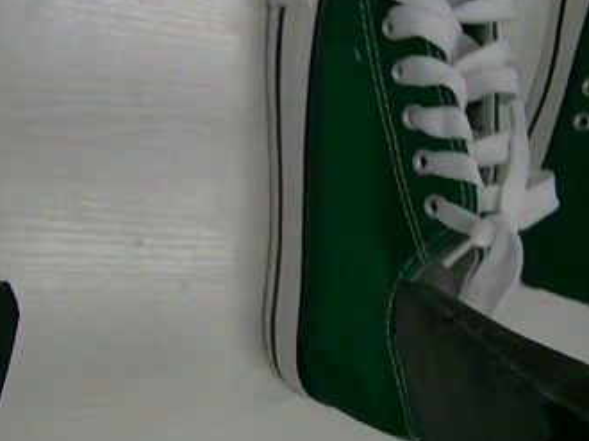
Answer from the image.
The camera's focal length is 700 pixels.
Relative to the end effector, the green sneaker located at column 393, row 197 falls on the right.
